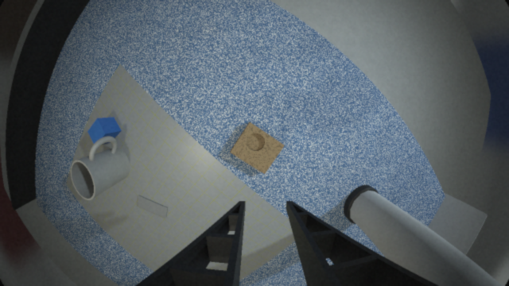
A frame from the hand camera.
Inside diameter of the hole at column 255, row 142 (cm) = 2.9
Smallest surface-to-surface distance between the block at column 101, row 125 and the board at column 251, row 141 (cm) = 22.1
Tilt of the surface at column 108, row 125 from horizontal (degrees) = 90
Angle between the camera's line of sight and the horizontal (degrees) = 80
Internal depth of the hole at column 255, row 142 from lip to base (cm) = 0.6
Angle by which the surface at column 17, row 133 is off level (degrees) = 90
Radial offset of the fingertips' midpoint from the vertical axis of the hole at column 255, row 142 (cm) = 2.8
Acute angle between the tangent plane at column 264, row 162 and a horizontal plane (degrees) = 0
